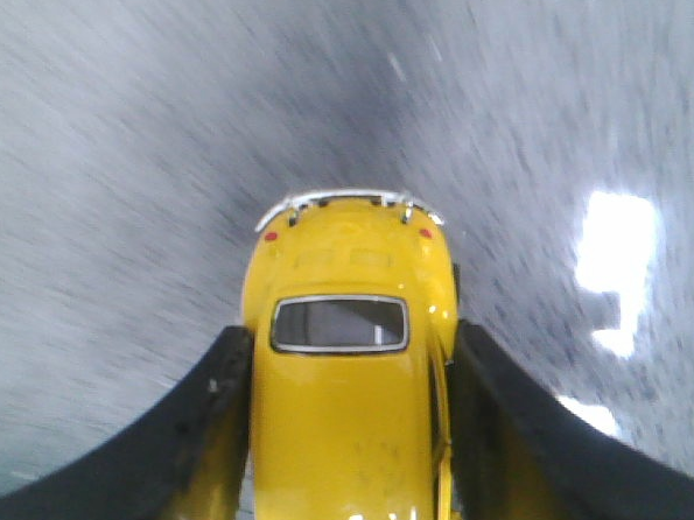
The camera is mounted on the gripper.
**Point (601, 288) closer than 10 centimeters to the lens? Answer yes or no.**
no

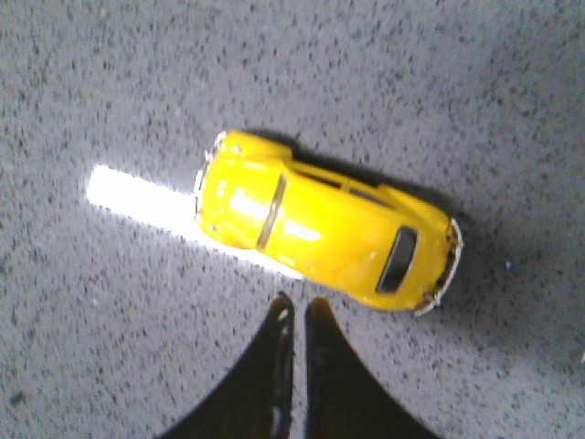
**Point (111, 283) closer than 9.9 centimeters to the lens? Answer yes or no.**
no

